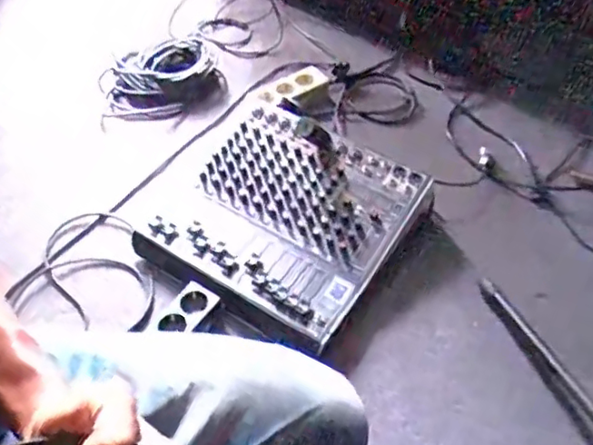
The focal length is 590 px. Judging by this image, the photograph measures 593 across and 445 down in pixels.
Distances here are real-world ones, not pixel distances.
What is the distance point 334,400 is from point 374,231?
0.293 meters

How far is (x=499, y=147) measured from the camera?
1.027 meters

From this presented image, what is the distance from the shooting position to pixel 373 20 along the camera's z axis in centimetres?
114.2

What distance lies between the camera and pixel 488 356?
2.598 ft

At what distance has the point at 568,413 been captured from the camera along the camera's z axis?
745mm

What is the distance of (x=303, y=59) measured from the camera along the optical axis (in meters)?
1.239

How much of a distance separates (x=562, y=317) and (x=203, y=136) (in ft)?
2.052

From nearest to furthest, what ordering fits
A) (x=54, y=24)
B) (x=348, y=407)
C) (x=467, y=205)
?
(x=348, y=407) → (x=467, y=205) → (x=54, y=24)

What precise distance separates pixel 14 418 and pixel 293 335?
462 mm

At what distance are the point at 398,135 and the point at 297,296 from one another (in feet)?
1.399

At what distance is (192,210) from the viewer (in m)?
0.894

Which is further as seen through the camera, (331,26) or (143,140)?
(331,26)

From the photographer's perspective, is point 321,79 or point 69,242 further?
point 321,79

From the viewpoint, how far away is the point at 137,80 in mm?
1099

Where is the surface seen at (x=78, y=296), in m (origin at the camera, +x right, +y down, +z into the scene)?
(-0.317, 0.107, 0.855)

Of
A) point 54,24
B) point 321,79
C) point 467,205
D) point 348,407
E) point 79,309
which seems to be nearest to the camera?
point 348,407

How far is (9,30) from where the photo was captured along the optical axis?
1.341m

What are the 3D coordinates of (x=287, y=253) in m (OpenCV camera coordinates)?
(-0.013, 0.045, 0.855)

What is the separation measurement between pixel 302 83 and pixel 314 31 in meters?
0.209

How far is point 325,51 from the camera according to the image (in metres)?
1.224

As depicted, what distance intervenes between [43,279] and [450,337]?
58.7 cm

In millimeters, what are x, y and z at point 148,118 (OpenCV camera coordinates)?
(-268, -188, 1068)

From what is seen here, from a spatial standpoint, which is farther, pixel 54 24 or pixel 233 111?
pixel 54 24
